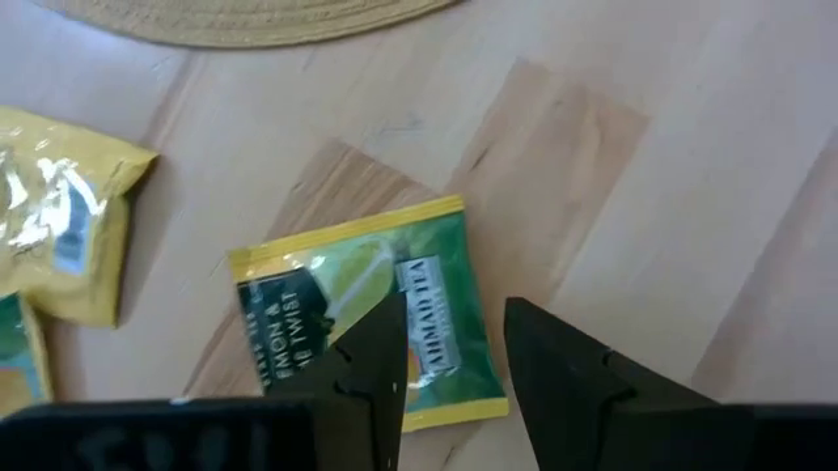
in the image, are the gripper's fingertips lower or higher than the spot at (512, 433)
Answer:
higher
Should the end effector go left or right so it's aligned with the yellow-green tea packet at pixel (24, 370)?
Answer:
left
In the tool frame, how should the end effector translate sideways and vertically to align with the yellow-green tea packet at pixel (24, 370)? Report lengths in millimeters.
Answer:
151 mm to the left, 39 mm down
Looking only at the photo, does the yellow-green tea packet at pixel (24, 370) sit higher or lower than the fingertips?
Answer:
lower
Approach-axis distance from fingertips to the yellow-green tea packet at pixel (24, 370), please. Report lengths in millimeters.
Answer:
27 mm
